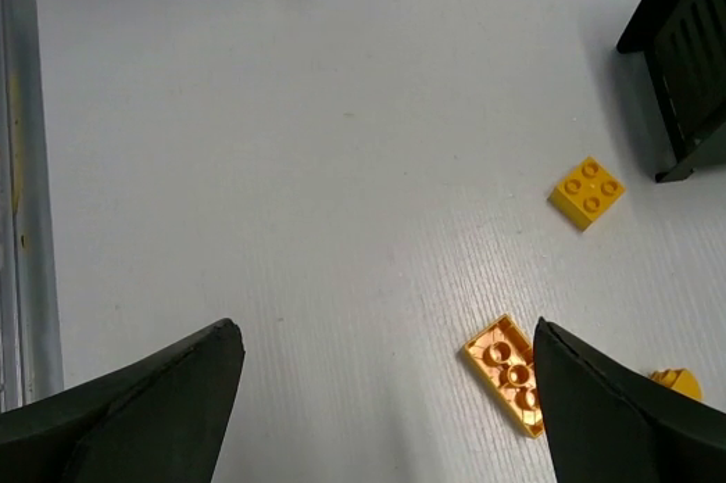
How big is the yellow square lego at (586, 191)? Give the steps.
Actual size ≈ 3.7 cm
Opposite edges: (564, 214), (607, 171)
Size in pixels = √((607 − 564)² + (214 − 171)²) = 61 px
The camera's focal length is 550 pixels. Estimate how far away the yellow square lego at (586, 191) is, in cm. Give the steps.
Distance = focal length × actual size / size in pixels = 550 × 3.7 / 61 = 33.4 cm
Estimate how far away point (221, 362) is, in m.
0.13
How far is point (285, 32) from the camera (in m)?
0.38
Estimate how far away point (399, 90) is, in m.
0.37
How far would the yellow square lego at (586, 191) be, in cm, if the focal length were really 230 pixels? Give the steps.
Distance = focal length × actual size / size in pixels = 230 × 3.7 / 61 = 14.0 cm
